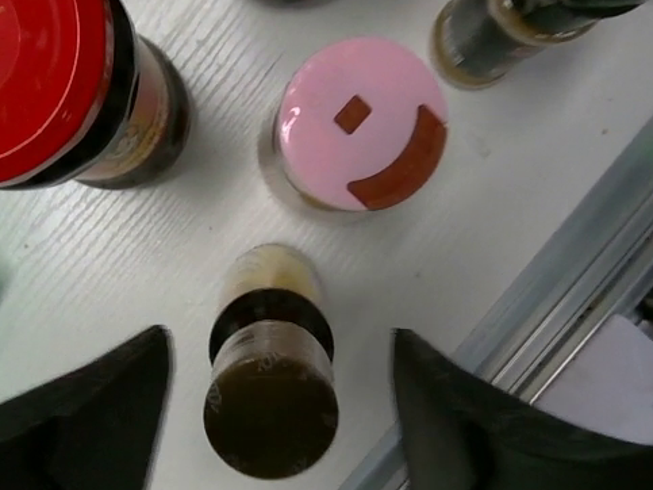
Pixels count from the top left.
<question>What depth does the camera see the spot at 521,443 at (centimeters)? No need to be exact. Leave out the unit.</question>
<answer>7</answer>
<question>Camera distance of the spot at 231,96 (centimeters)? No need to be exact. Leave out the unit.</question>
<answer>25</answer>
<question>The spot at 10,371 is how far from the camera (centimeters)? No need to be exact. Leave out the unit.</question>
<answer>25</answer>
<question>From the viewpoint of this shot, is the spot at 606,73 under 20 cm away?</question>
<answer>No.</answer>
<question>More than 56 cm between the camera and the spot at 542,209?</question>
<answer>No.</answer>
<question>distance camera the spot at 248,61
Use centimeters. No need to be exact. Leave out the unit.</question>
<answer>24</answer>
